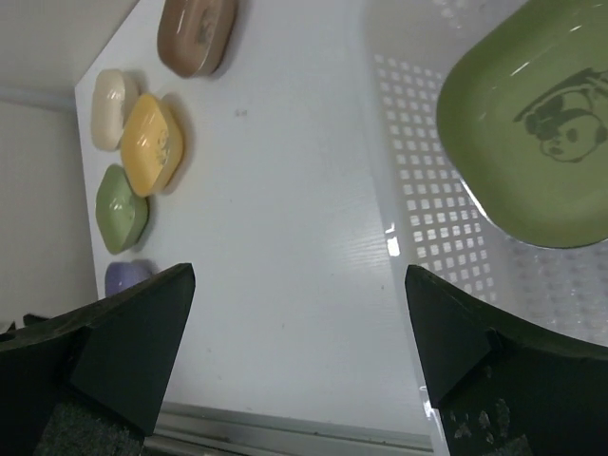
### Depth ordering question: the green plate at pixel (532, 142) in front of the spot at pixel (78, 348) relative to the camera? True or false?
false

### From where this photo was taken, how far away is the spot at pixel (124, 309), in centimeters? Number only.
9.5

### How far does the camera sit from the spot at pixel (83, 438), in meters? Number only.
0.080

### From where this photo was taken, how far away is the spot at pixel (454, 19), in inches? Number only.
10.6

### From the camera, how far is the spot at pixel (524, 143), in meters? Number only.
0.250

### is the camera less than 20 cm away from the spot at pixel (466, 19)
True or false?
false

